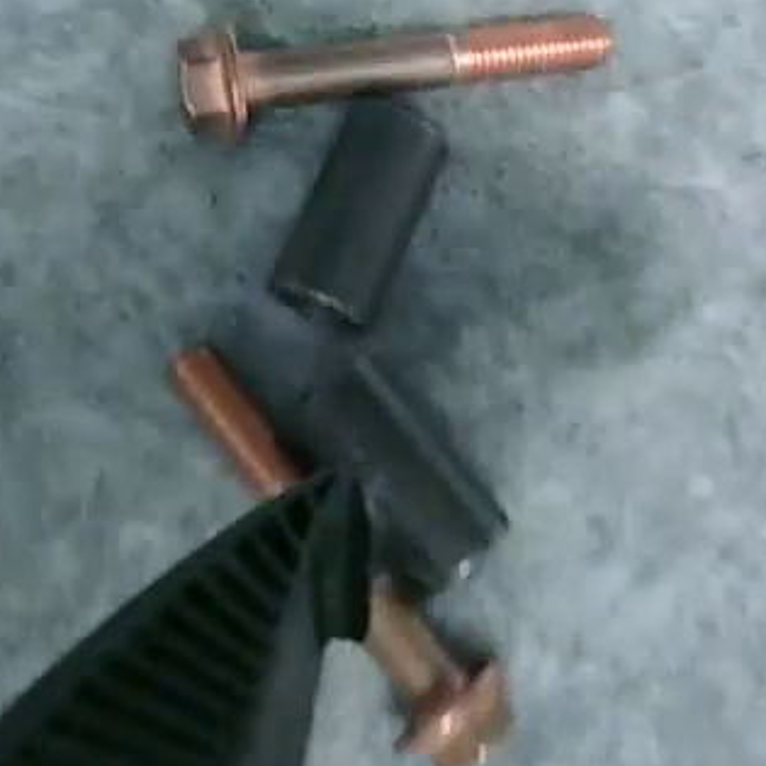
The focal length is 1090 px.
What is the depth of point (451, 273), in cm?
18.3
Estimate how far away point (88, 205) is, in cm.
17.7
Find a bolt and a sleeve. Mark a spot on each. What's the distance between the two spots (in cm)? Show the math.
Bolt: at (385, 64), depth ≈ 18.1 cm
Sleeve: at (358, 210), depth ≈ 17.1 cm
Difference across the image ≈ 2.5 cm
Depth difference = 18.1 - 17.1 = 1.0 cm
Straight-line distance = sqrt(difference across the image^2 + depth difference^2) = sqrt(2.5^2 + 1.0^2) = 2.7 cm
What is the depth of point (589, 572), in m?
0.174
